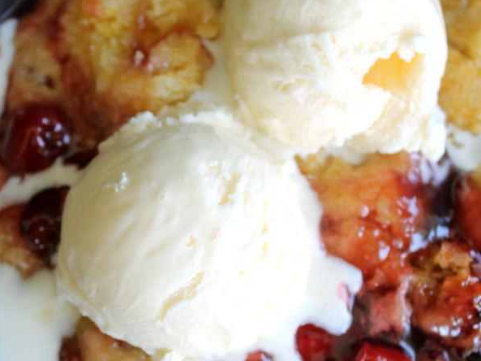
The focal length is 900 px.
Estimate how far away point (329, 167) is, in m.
0.201
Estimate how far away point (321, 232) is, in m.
0.199
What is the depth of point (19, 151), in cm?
20.0
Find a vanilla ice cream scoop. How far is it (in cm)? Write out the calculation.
Location: (186, 243)
Endpoints: (124, 128), (244, 353)
Size in the image = √((244 - 124)² + (353 - 128)²) = 255 px
True size ≈ 5.2 cm
Depth = focal length · true size / size in the image = 900 · 5.2 / 255 = 18.4 cm
